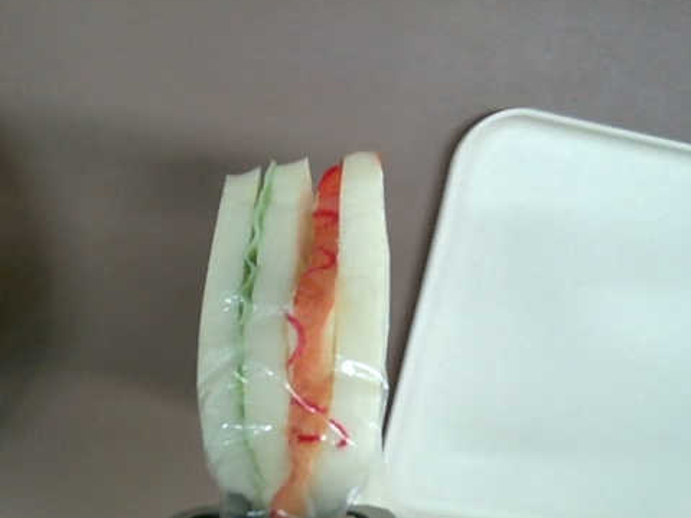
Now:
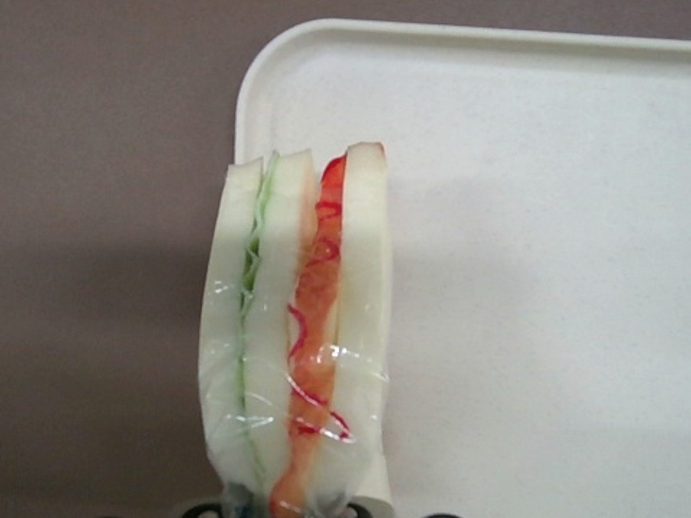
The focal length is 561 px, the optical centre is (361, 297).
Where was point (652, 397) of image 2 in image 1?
[675, 370]
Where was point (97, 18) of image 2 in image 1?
[356, 66]
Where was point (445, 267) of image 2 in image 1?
[565, 274]
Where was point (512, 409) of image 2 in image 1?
[587, 368]
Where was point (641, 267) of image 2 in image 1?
[689, 289]
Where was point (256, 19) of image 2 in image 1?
[473, 86]
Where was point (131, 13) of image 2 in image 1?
[383, 67]
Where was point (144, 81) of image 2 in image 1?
[383, 117]
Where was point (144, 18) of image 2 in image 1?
[392, 72]
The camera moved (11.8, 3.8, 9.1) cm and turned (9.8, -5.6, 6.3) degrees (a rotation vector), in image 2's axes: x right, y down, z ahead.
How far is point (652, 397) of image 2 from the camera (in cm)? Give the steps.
Match in image 1: (675, 370)
Lens distortion: small
With the camera's turn undone = (675, 370) rotated by (-9.8, 5.6, -6.3) degrees = (776, 436)
Parallax in x = 776 − 652 = 124 px
Pixels from centre = 776 − 361 = 415 px
Depth = (focal length × move right − pixels from centre × move ahead) / parallax = (561 × 11.8 − 415 × 9.1) / 124 = (6619.8 − 3776.5) / 124 = 2843.3 / 124 = 22.9 cm
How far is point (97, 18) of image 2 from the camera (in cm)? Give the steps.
Match in image 1: (356, 66)
Lens distortion: small
With the camera's turn undone = (356, 66) rotated by (-9.8, 5.6, -6.3) degrees = (391, 170)
Parallax in x = 391 − 97 = 294 px
Pixels from centre = 391 − 361 = 30 px
Depth = (focal length × move right − pixels from centre × move ahead) / parallax = (561 × 11.8 − 30 × 9.1) / 294 = (6619.8 − 273) / 294 = 6346.8 / 294 = 21.6 cm
